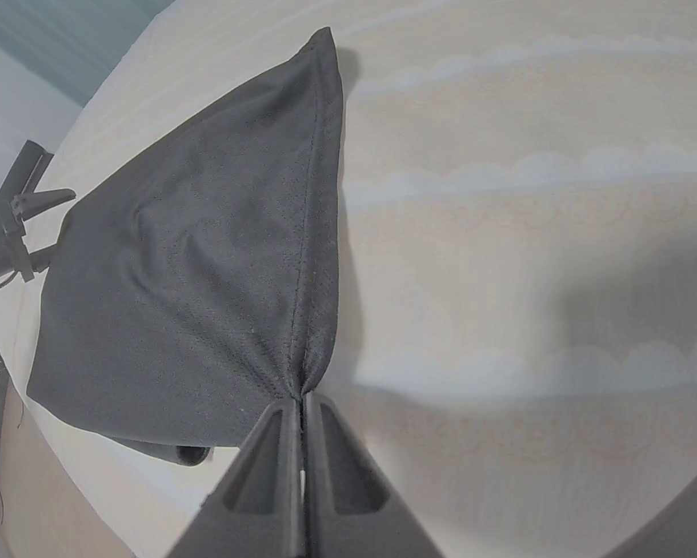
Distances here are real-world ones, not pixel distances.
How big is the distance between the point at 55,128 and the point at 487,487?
2.752 meters

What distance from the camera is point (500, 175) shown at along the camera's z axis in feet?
0.371

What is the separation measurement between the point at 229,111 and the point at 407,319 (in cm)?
17.3

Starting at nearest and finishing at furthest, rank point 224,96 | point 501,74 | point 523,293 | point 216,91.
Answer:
point 523,293
point 501,74
point 224,96
point 216,91

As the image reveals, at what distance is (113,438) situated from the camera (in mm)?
141

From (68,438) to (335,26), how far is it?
0.417 m

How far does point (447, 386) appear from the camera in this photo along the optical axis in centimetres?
9.9

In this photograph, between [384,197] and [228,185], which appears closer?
[384,197]

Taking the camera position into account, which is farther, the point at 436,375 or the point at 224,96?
the point at 224,96

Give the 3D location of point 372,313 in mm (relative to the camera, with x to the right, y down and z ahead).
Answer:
(9, 14, 117)

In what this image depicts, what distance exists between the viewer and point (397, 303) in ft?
0.376

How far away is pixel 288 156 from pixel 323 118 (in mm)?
29

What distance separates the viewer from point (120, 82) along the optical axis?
514 millimetres

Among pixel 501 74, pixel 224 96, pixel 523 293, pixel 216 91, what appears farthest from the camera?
pixel 216 91

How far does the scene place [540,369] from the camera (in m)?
0.090

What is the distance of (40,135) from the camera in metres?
1.241

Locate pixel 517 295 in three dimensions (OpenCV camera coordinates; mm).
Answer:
(59, 6, 99)

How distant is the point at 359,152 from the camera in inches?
5.60

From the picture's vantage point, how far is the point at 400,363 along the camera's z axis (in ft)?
0.353

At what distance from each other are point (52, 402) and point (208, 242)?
0.213m

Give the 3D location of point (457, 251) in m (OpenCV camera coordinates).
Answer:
(0.042, -0.010, 0.112)

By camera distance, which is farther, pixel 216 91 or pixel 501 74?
pixel 216 91

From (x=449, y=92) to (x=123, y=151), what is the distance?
1.263ft
